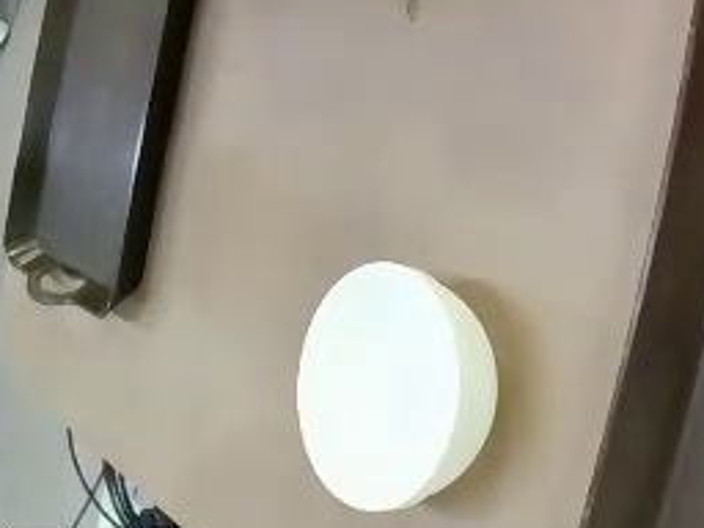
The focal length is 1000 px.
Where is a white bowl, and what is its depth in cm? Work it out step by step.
Pixel: (394, 361)
Endpoints: (397, 265), (397, 507)
Span in the image = 507 - 265 = 242 px
True span: about 10.7 cm
Distance from the camera = focal length * true span / span in the image = 1000 * 10.7 / 242 = 44.2 cm
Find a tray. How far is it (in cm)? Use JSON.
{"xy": [108, 72], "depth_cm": 81.1}
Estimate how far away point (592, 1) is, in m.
0.415
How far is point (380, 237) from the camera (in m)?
0.526
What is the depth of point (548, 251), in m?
0.431
